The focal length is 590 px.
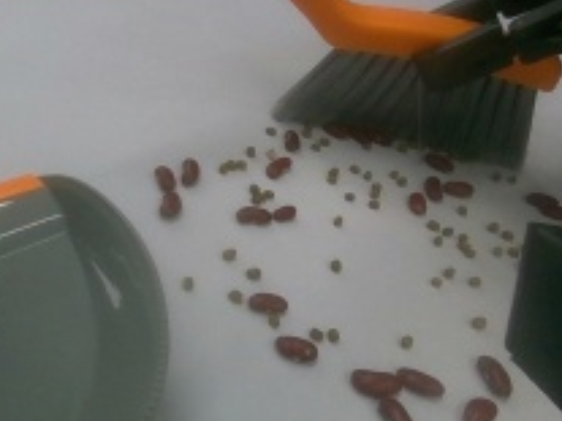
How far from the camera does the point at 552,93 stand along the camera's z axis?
1.486ft

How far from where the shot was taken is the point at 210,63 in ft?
1.201

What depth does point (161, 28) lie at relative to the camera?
0.390m

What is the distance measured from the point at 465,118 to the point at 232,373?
204mm

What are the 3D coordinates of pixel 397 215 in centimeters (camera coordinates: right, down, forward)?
(5.4, 0.3, 29.4)

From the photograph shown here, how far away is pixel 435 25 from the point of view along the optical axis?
11.42 inches

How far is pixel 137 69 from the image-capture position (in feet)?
1.117

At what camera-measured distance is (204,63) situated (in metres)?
0.364

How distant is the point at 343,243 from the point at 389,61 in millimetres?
100

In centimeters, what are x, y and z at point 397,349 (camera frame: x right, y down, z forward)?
(4.2, 5.2, 22.9)

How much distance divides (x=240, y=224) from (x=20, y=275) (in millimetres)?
97

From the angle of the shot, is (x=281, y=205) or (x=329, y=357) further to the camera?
(x=281, y=205)

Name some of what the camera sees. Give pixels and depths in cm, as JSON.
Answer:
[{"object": "beans", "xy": [419, 384], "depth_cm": 21.5}]

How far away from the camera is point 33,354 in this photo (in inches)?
7.19

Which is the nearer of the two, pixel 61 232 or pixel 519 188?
pixel 61 232

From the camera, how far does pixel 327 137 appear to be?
13.12 inches

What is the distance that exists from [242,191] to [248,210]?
0.019 m

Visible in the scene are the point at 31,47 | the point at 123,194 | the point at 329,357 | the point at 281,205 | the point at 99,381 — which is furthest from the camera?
the point at 31,47
